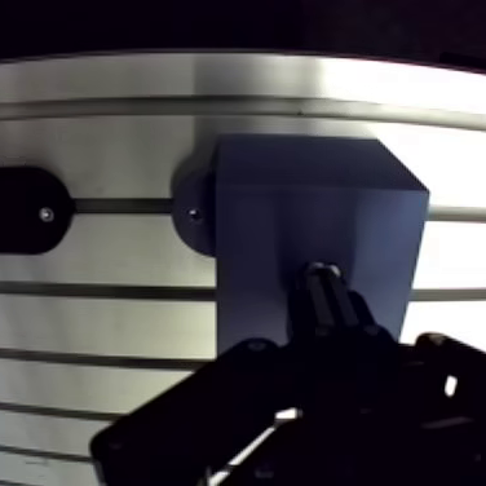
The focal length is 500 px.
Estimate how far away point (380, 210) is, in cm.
16.5
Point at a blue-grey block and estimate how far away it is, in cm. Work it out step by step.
Location: (321, 202)
Edges: (216, 243), (419, 243)
Apparent size = 419 - 216 = 203 px
True size ≈ 7.2 cm
Distance = focal length * true size / apparent size = 500 * 7.2 / 203 = 17.7 cm
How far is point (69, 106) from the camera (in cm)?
22.2
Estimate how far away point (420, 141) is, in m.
0.224
